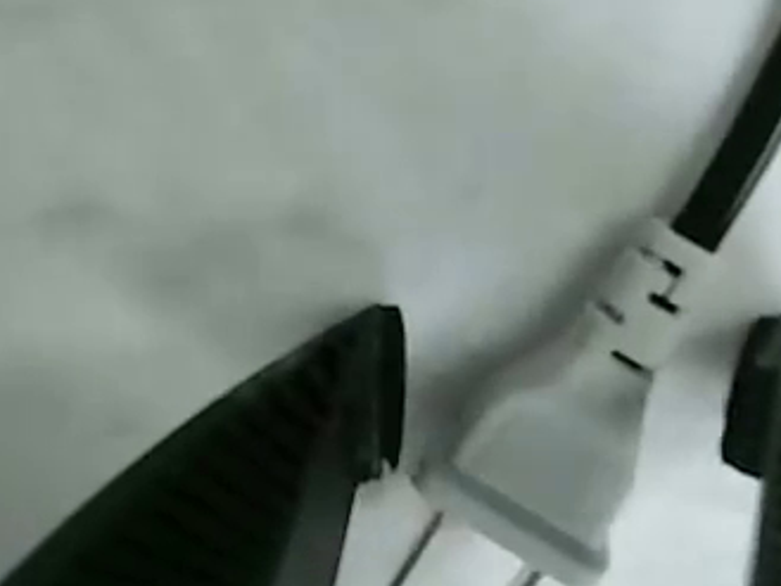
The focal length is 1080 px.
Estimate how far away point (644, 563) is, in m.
0.139
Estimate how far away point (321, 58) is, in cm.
11.2
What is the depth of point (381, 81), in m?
0.112
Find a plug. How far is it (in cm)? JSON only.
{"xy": [537, 468], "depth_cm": 12.1}
